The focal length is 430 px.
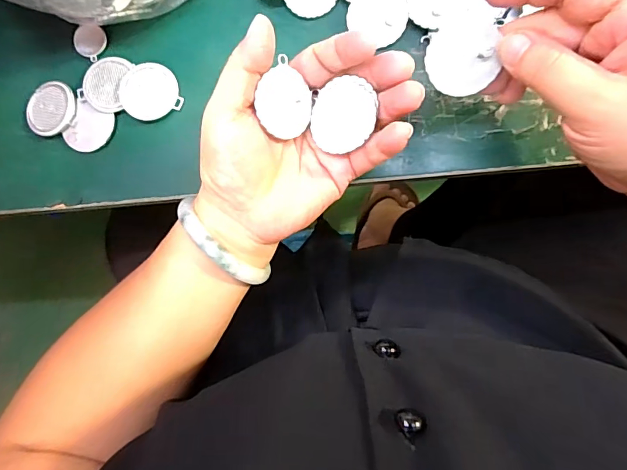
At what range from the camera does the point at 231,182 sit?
21.7cm

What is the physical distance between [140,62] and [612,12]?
0.892 ft

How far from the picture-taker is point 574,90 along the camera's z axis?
0.612ft

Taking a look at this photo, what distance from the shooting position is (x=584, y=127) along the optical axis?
0.623 feet

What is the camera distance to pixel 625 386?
20.2cm

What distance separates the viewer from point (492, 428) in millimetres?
164

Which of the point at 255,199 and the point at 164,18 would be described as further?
the point at 164,18

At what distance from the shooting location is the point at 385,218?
2.287ft

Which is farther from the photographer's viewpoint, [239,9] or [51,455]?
[239,9]

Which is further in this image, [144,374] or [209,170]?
[144,374]

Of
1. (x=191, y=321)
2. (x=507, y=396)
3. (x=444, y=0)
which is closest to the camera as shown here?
(x=507, y=396)

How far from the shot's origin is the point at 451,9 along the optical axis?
26.4 centimetres

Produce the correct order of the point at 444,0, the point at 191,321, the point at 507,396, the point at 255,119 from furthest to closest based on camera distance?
the point at 444,0
the point at 191,321
the point at 255,119
the point at 507,396

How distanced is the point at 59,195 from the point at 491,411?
0.290 meters

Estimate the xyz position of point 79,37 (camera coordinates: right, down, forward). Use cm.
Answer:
(-16.9, -14.3, 28.8)

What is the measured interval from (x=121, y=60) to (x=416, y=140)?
212 millimetres

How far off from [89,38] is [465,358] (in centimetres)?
31.3

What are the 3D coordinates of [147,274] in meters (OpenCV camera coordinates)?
(-0.097, 0.023, 0.243)

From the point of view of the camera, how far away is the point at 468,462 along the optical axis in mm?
149

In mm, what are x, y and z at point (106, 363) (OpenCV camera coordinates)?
(-119, 73, 241)

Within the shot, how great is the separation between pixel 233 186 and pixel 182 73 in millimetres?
123

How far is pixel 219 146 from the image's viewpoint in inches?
8.35

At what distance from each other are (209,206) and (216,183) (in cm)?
1.6
